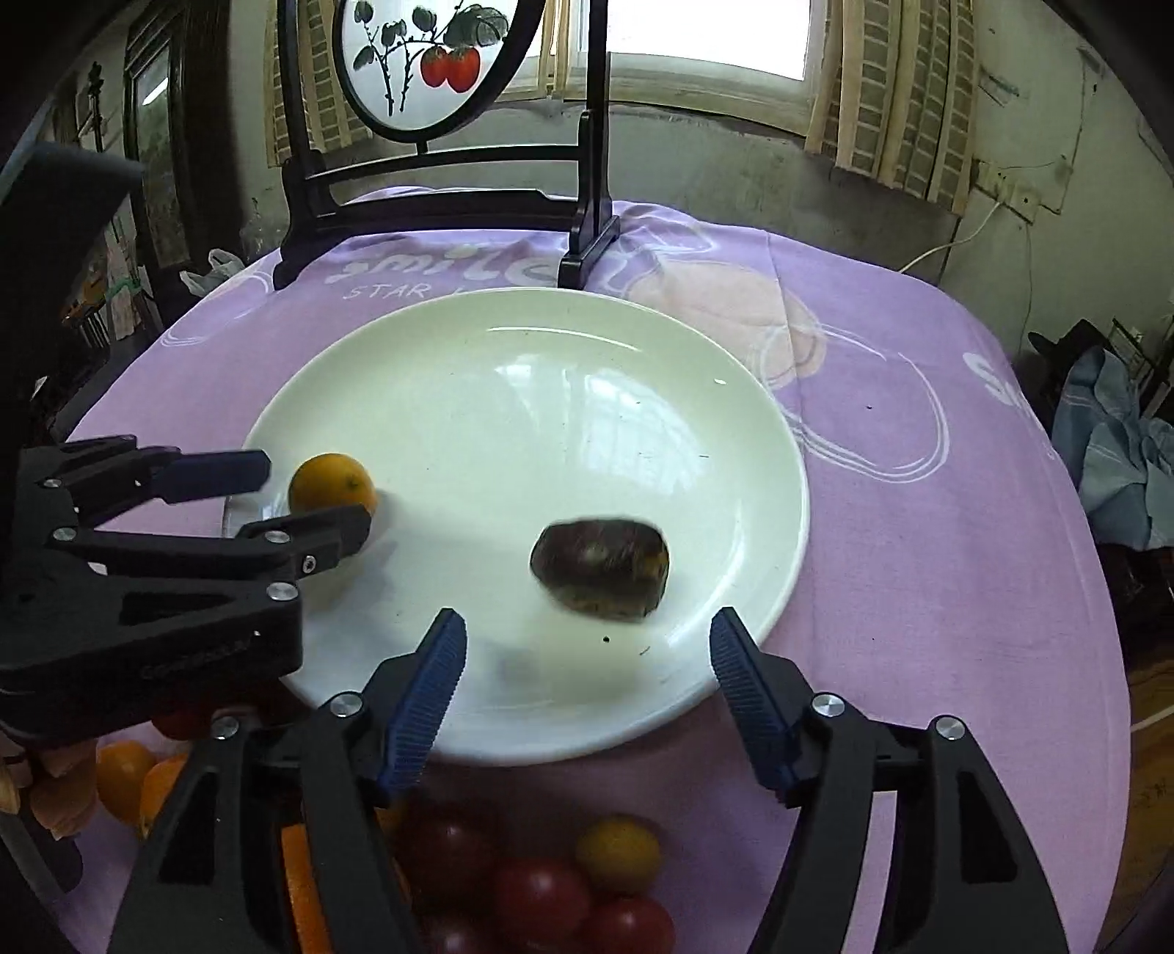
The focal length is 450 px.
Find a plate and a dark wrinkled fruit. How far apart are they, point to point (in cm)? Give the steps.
Plate: pixel (499, 415), depth ≈ 22.4 cm
Dark wrinkled fruit: pixel (601, 568), depth ≈ 14.1 cm
Gap in the image plane ≈ 8.1 cm
Depth gap = 22.4 - 14.1 = 8.3 cm
Distance = √(gap in the image plane² + depth gap²) = √(8.1² + 8.3²) = 11.6 cm
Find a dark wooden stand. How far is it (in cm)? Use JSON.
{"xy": [320, 223], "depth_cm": 38.2}
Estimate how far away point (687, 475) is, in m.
0.203
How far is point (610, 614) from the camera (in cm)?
15.9
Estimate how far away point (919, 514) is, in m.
0.190
